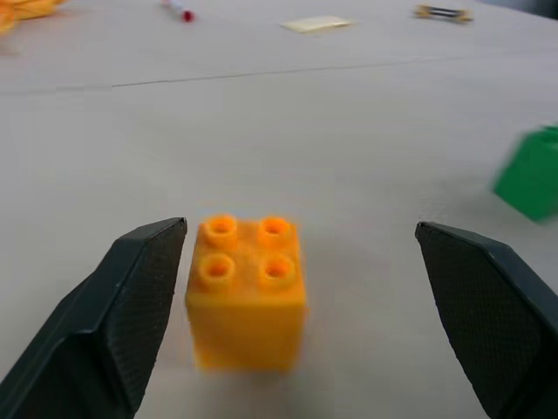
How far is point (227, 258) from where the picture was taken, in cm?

About 10.3 cm.

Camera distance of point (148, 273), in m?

That's 0.072 m.

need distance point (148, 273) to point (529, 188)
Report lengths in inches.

I get 7.8 in.

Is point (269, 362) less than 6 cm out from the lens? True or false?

false

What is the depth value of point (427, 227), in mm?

About 99 mm.

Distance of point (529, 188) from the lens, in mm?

About 182 mm.

